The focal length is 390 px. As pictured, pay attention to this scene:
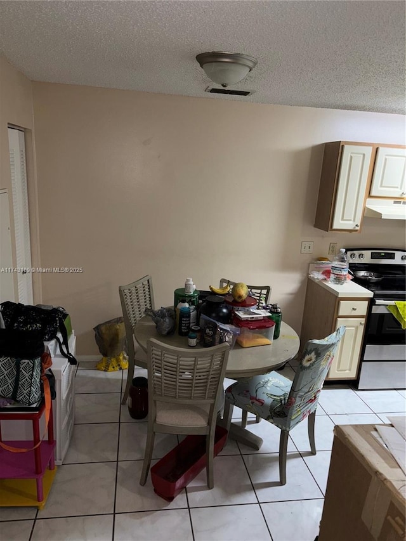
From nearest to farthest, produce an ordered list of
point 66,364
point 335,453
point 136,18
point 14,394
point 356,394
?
point 335,453 < point 136,18 < point 14,394 < point 66,364 < point 356,394

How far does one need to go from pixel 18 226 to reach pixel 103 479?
1.83 m

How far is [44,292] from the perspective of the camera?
3.41m

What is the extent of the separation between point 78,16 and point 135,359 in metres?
2.03

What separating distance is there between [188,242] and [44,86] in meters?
1.65

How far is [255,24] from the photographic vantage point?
5.08 feet

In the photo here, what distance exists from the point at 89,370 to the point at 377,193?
290 centimetres

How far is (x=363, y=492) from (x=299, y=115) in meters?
2.99

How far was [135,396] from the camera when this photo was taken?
2.75 m

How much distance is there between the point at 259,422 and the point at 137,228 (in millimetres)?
1832

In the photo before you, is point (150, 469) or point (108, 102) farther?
point (108, 102)

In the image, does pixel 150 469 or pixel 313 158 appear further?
pixel 313 158

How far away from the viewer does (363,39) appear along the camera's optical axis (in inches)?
65.0

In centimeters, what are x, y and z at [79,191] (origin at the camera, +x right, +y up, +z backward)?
(-101, 65, -324)

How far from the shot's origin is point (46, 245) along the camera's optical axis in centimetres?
330

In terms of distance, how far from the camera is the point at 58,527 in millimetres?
1962

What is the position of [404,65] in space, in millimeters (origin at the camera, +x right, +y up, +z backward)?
(1016, 1037, -1989)

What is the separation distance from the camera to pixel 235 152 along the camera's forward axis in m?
3.36

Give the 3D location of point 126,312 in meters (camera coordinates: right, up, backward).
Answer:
(-0.56, -0.30, -2.87)

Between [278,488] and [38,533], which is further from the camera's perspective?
[278,488]

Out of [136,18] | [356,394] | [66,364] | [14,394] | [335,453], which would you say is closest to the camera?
[335,453]

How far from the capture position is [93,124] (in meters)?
3.13

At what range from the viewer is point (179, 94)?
3.11m
